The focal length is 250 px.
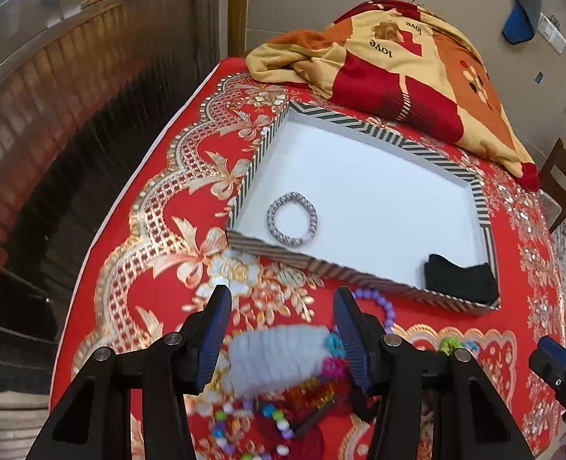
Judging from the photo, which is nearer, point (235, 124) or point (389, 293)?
point (389, 293)

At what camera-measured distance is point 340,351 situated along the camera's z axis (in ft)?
0.594

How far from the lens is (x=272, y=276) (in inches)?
9.27

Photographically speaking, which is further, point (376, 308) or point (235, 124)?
point (235, 124)

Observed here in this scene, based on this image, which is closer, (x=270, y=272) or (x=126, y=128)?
(x=270, y=272)

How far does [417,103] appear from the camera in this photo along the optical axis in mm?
364

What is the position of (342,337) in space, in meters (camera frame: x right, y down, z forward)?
(0.026, 0.047, 0.100)

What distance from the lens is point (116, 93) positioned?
0.298 m

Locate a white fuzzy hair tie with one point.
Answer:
(273,359)

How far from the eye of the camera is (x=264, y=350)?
16.8cm

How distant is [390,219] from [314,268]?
0.416 feet

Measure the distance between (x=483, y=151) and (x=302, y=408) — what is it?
0.563 m

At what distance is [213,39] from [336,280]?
0.701 meters

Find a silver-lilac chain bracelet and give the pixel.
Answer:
(292, 225)

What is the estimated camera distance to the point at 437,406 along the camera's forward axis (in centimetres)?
5.5

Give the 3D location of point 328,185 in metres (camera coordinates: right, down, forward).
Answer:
(0.055, -0.053, 0.296)

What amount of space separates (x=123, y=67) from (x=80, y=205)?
23.9 centimetres

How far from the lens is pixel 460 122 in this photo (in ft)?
1.218

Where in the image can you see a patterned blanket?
(397, 62)

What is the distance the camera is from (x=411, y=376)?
0.058 meters
